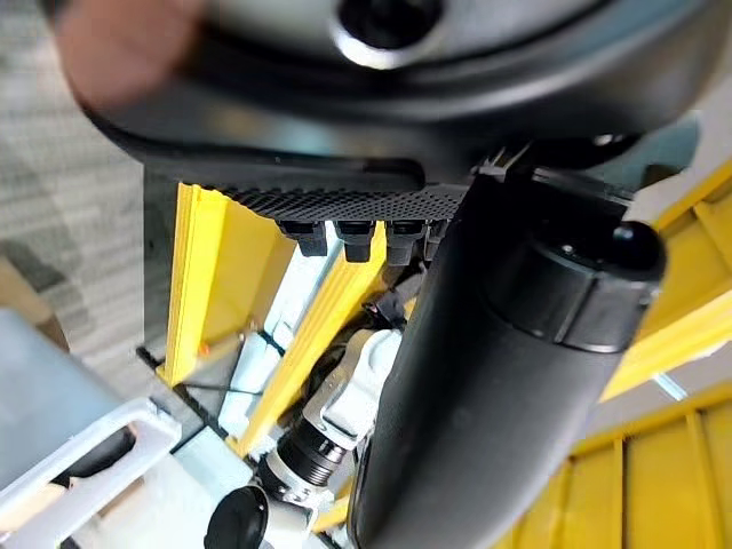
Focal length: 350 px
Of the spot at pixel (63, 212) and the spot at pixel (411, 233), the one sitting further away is the spot at pixel (63, 212).
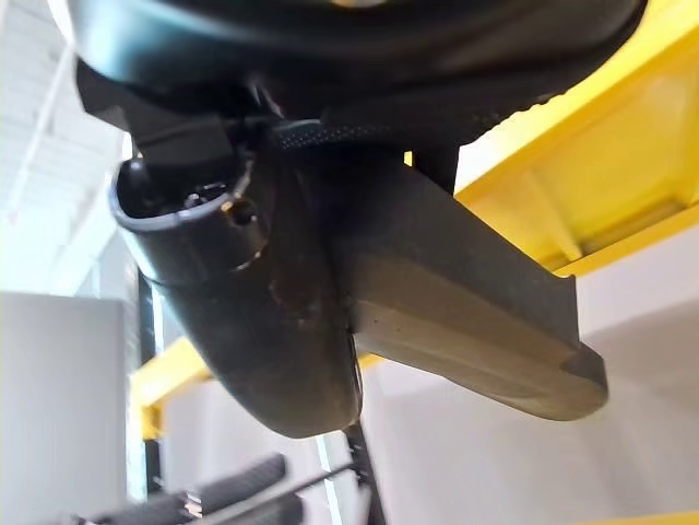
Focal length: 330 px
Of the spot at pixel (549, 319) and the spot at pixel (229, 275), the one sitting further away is the spot at pixel (549, 319).
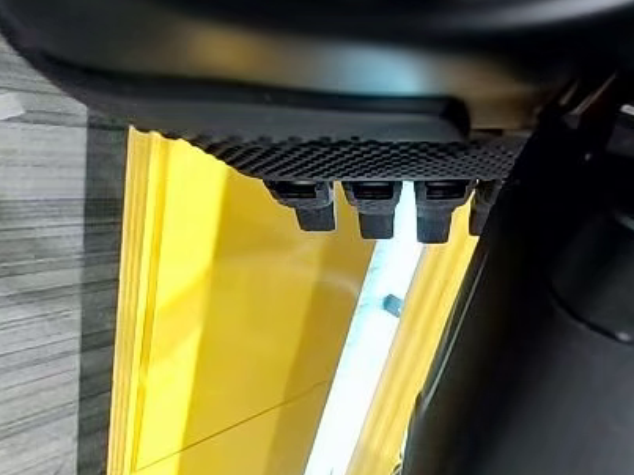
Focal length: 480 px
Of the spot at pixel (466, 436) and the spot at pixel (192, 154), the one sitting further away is the spot at pixel (192, 154).
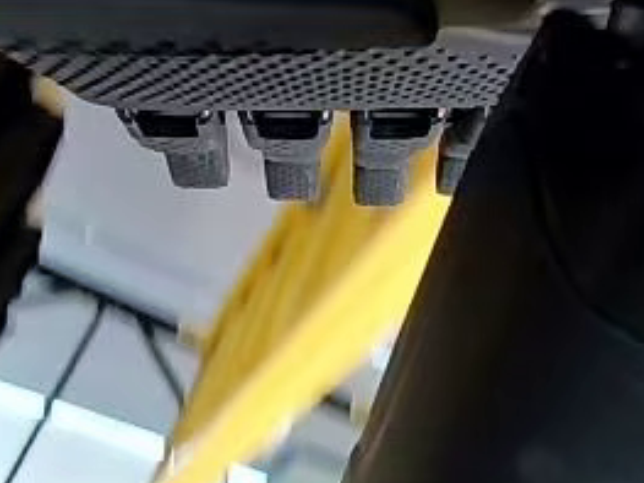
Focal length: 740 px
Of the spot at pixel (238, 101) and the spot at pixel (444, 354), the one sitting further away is the spot at pixel (238, 101).
